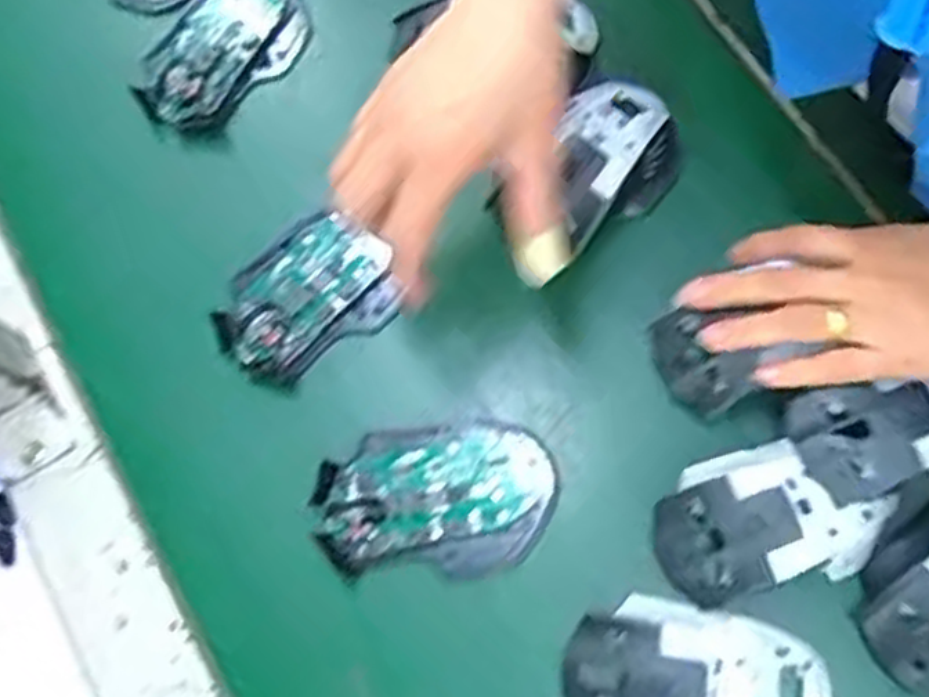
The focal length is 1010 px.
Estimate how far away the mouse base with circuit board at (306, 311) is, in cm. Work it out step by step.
Opposite edges: (233, 363), (382, 239)
Physical size ≈ 10.1 cm
Size in pixels = √((382 - 233)² + (363 - 239)²) = 194 px
Depth = focal length · physical size / size in pixels = 1010 · 10.1 / 194 = 52.6 cm
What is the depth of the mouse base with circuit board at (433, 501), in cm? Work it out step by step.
Opposite edges: (308, 506), (558, 474)
Physical size ≈ 12.2 cm
Size in pixels = √((558 - 308)² + (506 - 474)²) = 252 px
Depth = focal length · physical size / size in pixels = 1010 · 12.2 / 252 = 48.9 cm
